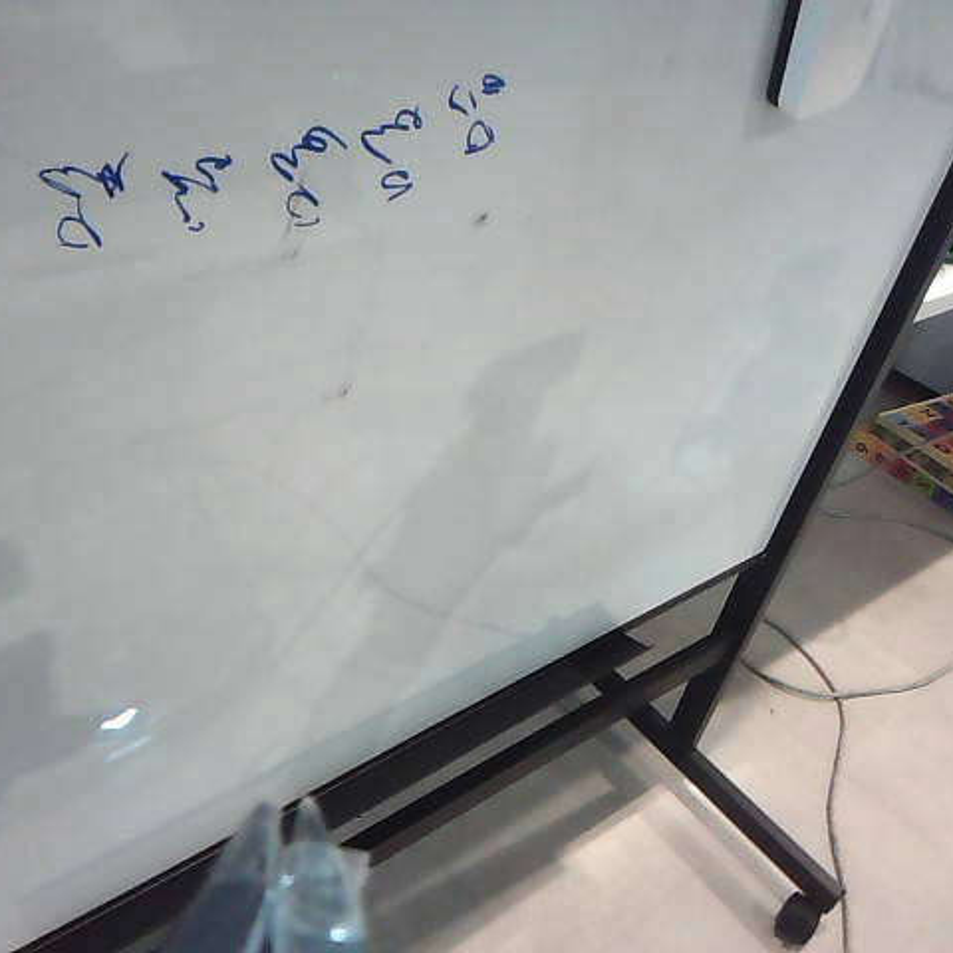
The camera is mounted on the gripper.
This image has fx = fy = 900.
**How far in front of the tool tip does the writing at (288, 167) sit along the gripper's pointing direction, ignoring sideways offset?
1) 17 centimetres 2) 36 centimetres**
2) 36 centimetres

